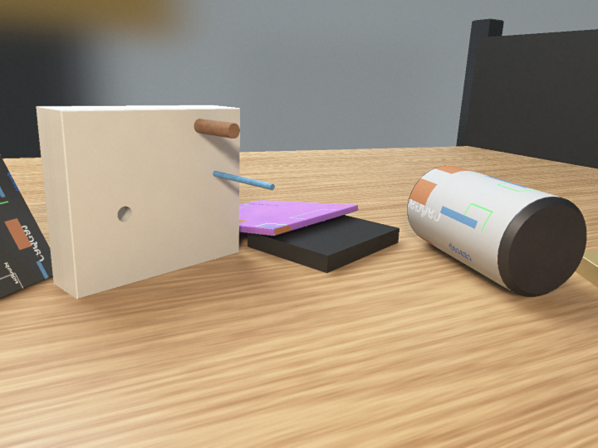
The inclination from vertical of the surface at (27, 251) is 31 degrees.
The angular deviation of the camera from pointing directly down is 74 degrees.
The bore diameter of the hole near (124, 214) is 1.0 cm.
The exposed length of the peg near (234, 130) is 3.4 cm.
